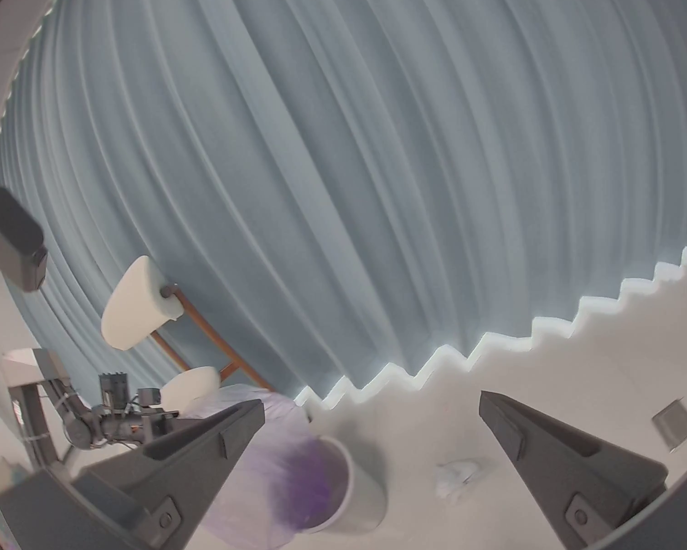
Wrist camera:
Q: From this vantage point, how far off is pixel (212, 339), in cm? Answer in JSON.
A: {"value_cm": 65.3}
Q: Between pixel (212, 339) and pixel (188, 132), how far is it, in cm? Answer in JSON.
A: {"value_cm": 58.2}
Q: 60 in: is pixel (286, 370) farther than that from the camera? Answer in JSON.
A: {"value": false}
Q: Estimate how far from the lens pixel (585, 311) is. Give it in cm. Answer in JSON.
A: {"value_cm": 59.0}
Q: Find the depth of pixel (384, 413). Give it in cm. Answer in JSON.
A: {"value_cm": 72.1}
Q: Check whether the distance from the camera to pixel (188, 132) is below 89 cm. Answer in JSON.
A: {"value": true}
